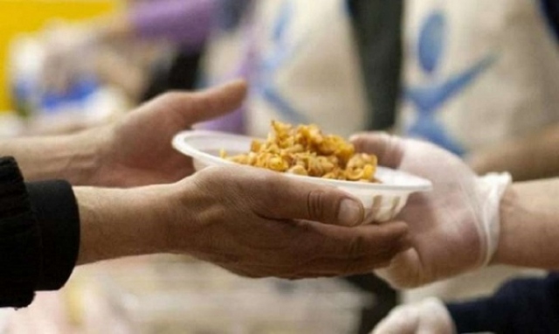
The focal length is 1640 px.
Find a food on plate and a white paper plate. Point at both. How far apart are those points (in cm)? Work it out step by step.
Food on plate: at (307, 154), depth ~ 118.4 cm
White paper plate: at (369, 193), depth ~ 114.2 cm
Gap in the image plane ~ 5.0 cm
Depth gap = 118.4 - 114.2 = 4.2 cm
Distance = sqrt(gap in the image plane**2 + depth gap**2) = sqrt(5.0**2 + 4.2**2) = 6.5 cm
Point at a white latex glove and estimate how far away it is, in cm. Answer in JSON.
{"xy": [440, 211], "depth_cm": 128.0}
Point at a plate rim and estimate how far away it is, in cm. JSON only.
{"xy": [334, 182], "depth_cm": 112.5}
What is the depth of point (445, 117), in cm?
153.3
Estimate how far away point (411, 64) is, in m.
1.57
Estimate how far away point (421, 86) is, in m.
1.55
